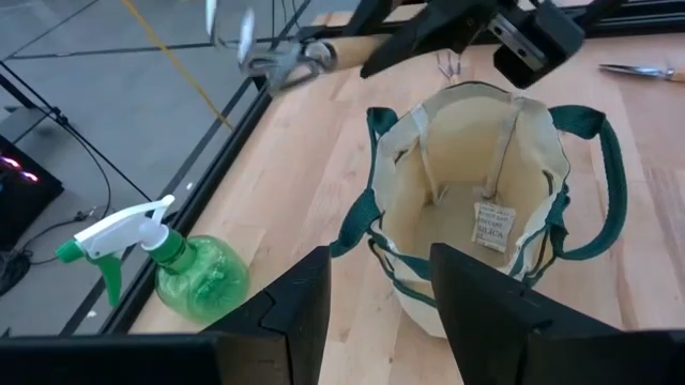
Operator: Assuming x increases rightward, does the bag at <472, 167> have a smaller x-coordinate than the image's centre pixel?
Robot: No
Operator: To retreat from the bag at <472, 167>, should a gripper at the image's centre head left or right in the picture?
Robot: Left
